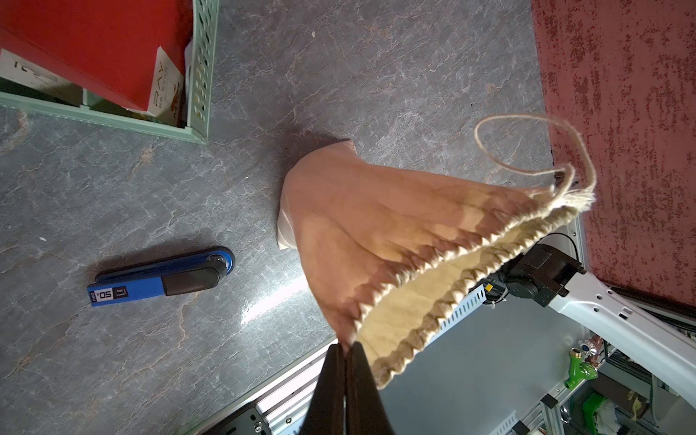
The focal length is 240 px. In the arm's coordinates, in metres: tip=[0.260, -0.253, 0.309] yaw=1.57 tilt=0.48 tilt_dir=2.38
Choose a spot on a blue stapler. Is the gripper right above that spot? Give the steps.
Blue stapler: at (192, 272)
Spot straight below the gripper: (281, 227)
Offset right in the picture ≈ -0.108 m
Offset up in the picture ≈ -0.038 m
Picture right, in the arm's axes = (cos(yaw), sin(yaw)) = (cos(1.57), sin(1.57)) = (0.001, 1.000)
Picture up, in the arm's axes = (-sin(yaw), cos(yaw)) = (-1.000, 0.001)
Move = offset right · picture right + offset up · picture up = -0.108 · (0.001, 1.000) + (-0.038) · (-1.000, 0.001) = (0.038, -0.108) m
New position = tip + move = (0.260, -0.253) + (0.038, -0.108) = (0.298, -0.361) m
Length of the move = √(0.038² + (-0.108)²) = 0.114 m
Lined up (within 0.02 m)? 0.114 ≥ 0.02, so no
